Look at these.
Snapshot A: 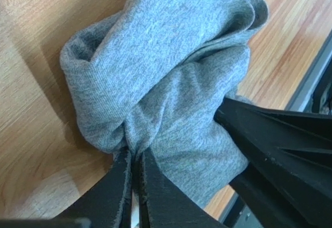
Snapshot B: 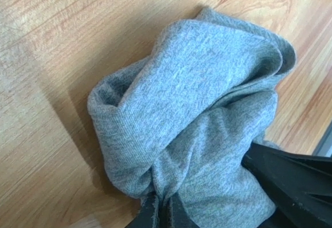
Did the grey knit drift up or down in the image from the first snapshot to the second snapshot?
down
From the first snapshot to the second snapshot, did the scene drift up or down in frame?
down
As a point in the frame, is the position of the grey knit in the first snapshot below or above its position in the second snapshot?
above
